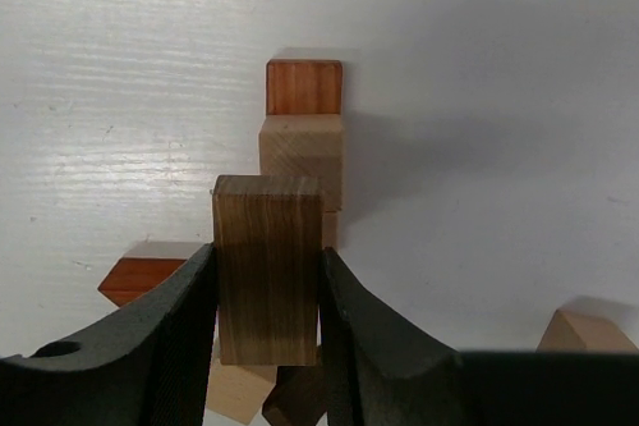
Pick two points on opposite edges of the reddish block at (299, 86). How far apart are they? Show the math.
Actual size ≈ 2.9 cm
Edges: (266, 86), (341, 86)
Size in the image = 341 − 266 = 75 px
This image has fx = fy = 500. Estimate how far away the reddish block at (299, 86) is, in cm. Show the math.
Distance = focal length × actual size ÷ size in the image = 500 × 2.9 ÷ 75 = 19.3 cm
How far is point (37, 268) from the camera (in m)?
0.246
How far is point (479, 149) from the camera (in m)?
0.214
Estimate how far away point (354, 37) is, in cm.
20.1
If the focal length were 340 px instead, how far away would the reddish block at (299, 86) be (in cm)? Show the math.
Distance = focal length × actual size ÷ size in the image = 340 × 2.9 ÷ 75 = 13.1 cm
